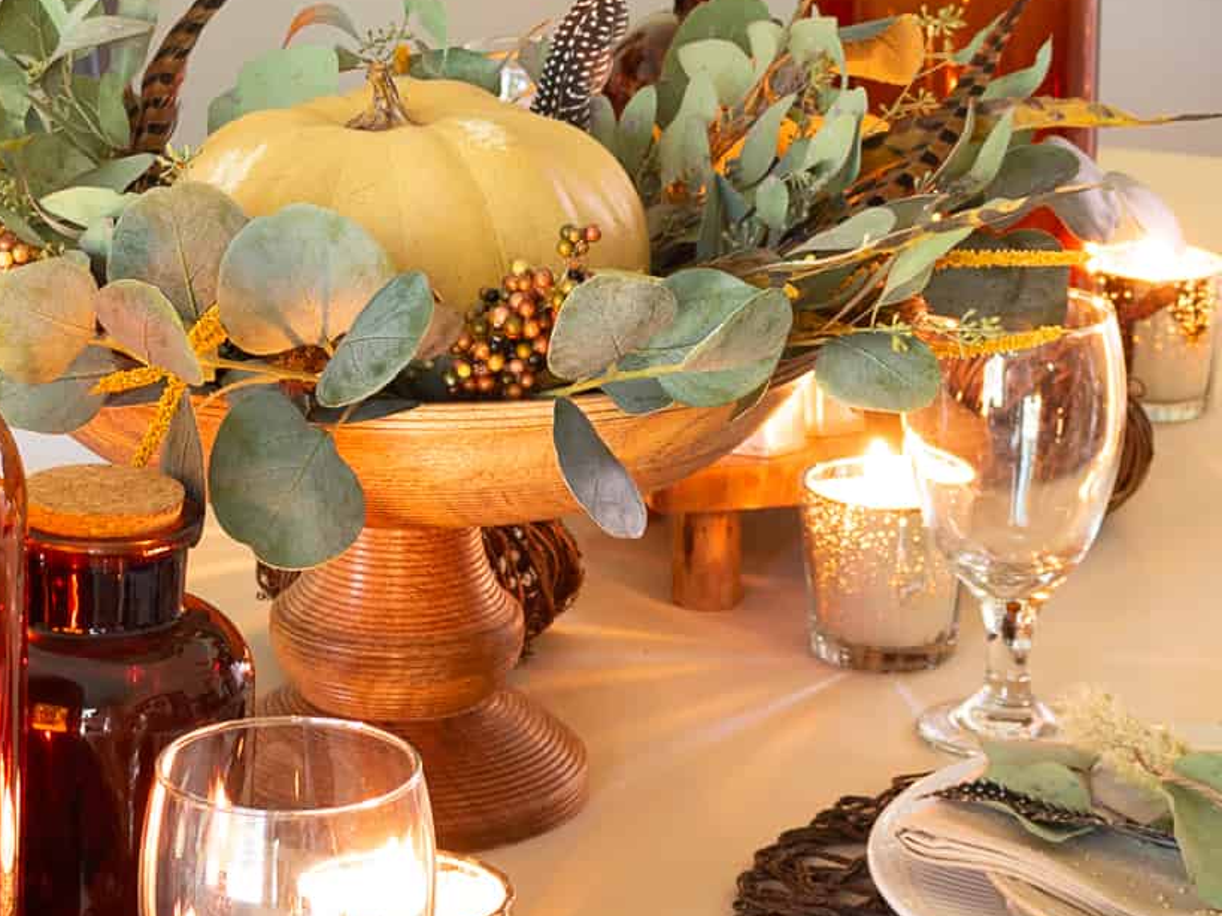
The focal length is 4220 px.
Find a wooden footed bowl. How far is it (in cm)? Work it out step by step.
Pixel: (448, 595)
Edge pixels: (442, 845), (494, 405)
Size in pixels = sqrt((494 - 442)^2 + (845 - 405)^2) = 443 px
Actual size: about 16.5 cm
Depth = focal length * actual size / size in pixels = 4220 * 16.5 / 443 = 157.2 cm
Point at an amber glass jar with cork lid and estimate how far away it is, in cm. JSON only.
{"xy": [102, 724], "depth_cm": 129.5}
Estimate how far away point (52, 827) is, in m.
1.307
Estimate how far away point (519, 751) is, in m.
1.617
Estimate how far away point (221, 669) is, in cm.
131.1
